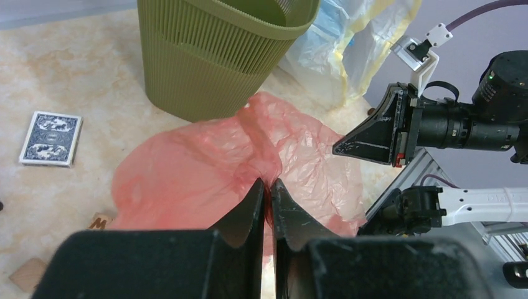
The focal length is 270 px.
### How far off is the lined bin at x=216, y=43 from the hand's fingertips?
25.8 cm

### Tell me whether the playing card at x=48, y=149 is left or right of the end effector.
left

### fingertips to the playing card at x=48, y=149, forward component along the gripper's pointing direction only?
18.7 cm

